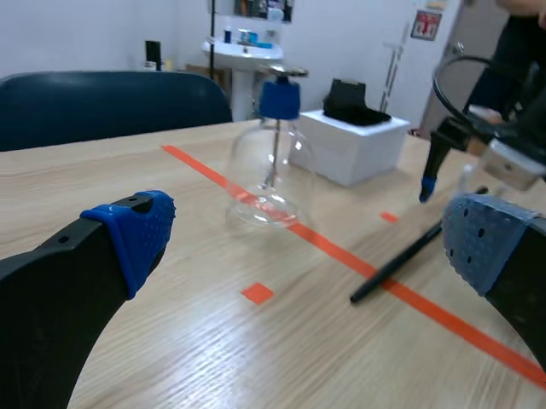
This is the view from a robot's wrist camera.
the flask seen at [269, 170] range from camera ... 31.9 centimeters.
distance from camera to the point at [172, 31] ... 210.8 centimeters.
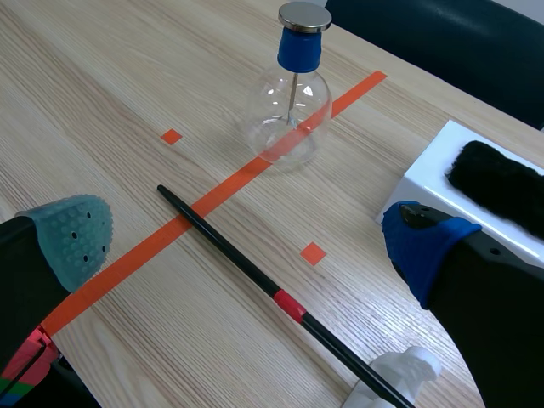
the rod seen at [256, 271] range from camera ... 29.0 centimeters.
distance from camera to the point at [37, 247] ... 8.2 centimeters.
